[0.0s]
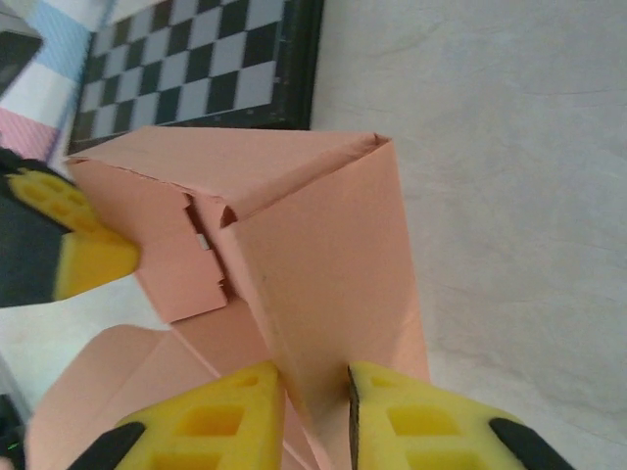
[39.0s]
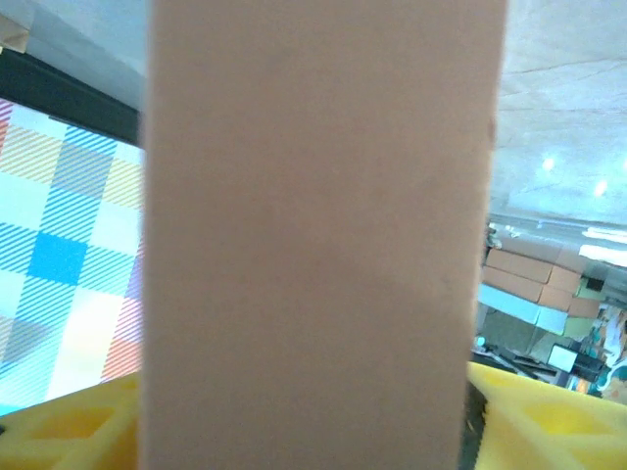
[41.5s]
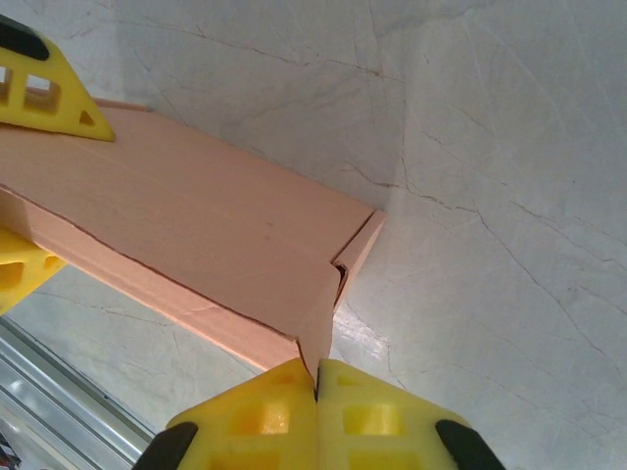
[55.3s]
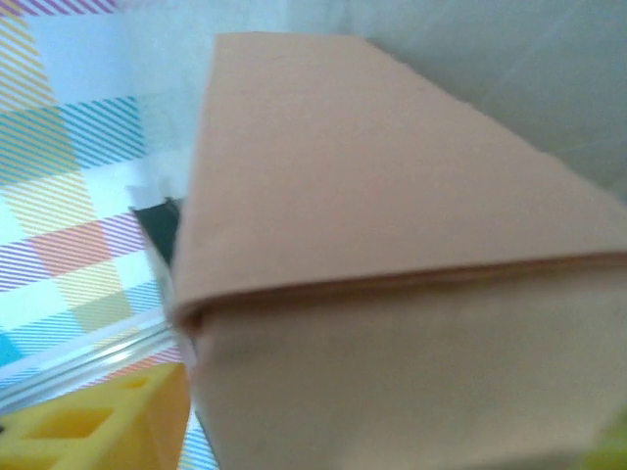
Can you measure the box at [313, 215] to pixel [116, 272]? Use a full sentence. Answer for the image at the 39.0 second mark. The distance separating the box at [313, 215] and pixel [116, 272] is roughly 0.801 m.
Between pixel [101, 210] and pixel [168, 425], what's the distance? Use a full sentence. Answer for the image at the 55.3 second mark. Pixel [168, 425] lies at a distance from pixel [101, 210] of about 0.516 m.
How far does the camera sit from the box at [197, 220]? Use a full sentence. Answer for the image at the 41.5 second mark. The distance between the lens and the box at [197, 220] is 0.112 m.
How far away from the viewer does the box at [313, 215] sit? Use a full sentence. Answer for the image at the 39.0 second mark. From where the picture was taken, the box at [313, 215] is about 0.053 m away.
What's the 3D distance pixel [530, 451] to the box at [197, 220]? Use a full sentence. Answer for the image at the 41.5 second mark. In the real scene, pixel [530, 451] and the box at [197, 220] are separated by 0.215 m, point to point.
